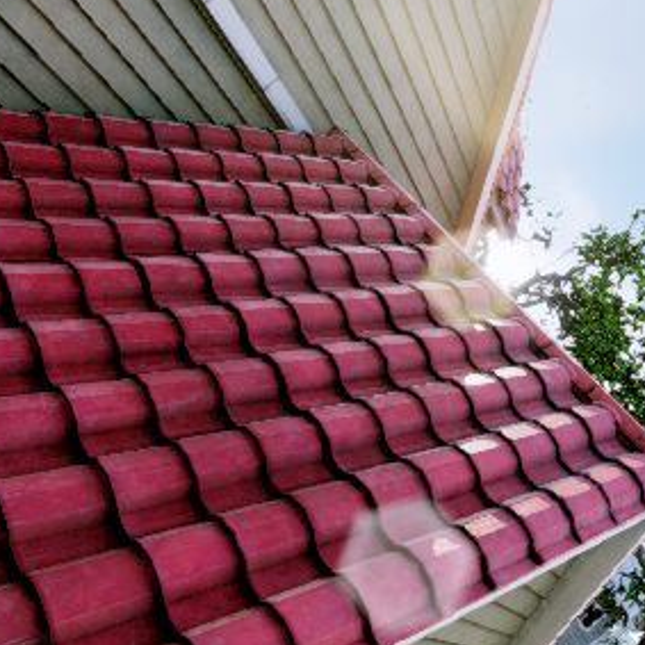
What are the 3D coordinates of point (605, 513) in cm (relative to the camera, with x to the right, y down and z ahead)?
(195, 131, 465)

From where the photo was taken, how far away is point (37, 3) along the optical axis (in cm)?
621

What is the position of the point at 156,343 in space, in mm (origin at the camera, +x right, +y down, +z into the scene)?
(-987, 154, 4787)

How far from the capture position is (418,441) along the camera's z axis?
15.7 ft

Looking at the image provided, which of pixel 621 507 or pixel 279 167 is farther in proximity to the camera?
pixel 279 167

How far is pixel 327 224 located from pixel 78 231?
203 cm

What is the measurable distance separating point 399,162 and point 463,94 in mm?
1097

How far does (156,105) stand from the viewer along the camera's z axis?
23.6 ft

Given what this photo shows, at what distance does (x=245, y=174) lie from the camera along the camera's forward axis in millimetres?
6952

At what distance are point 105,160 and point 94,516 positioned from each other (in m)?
3.46

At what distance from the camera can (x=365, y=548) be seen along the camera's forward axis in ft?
13.0

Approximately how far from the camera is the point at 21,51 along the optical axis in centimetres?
638

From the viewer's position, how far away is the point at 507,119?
9.12 m

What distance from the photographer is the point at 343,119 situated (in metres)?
8.27

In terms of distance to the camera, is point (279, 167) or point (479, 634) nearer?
point (479, 634)

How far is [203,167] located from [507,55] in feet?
13.9

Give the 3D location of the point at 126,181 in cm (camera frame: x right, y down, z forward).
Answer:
(-149, -109, 634)

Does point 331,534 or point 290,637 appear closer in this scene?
point 290,637

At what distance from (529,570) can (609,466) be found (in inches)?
51.8

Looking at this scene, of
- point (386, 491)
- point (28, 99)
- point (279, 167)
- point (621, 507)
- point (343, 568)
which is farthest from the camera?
point (279, 167)

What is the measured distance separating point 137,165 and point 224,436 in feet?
9.86

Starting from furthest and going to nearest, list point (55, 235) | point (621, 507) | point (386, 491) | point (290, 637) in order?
point (55, 235)
point (621, 507)
point (386, 491)
point (290, 637)

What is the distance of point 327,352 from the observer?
510 cm
